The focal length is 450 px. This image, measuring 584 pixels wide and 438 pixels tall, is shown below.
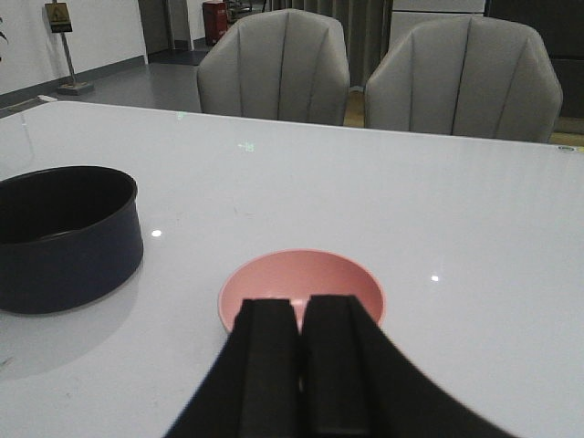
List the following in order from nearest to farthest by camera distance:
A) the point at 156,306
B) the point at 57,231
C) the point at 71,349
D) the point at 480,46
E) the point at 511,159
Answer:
the point at 71,349 < the point at 156,306 < the point at 57,231 < the point at 511,159 < the point at 480,46

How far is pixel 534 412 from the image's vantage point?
1.104 feet

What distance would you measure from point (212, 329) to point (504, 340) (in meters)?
0.261

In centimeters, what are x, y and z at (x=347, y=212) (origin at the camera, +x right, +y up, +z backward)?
(7.8, -0.5, -60.7)

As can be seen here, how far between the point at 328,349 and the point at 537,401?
13.09 inches

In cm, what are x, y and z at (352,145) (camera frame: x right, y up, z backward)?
(11.6, 11.6, -82.5)

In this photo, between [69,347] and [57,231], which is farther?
[57,231]

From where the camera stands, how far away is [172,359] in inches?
15.08

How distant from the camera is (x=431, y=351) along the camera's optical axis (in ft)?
1.275

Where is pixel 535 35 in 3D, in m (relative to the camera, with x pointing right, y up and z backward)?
(0.624, 0.441, -1.151)

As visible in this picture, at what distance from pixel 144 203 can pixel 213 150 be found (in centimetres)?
21.5

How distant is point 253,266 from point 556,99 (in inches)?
38.56

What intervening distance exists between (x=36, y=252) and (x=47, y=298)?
5.3cm

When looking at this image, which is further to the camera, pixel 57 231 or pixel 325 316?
pixel 57 231

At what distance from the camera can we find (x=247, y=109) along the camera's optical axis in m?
1.452

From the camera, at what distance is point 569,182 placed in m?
0.679

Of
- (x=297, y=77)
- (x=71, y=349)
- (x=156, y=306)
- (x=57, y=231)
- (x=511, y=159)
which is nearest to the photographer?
(x=71, y=349)

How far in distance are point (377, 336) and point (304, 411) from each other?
23mm

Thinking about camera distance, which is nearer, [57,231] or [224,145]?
[57,231]

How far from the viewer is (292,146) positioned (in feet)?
2.702

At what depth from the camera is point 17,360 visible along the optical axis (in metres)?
0.384

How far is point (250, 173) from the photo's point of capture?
0.720m

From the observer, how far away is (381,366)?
0.274 feet
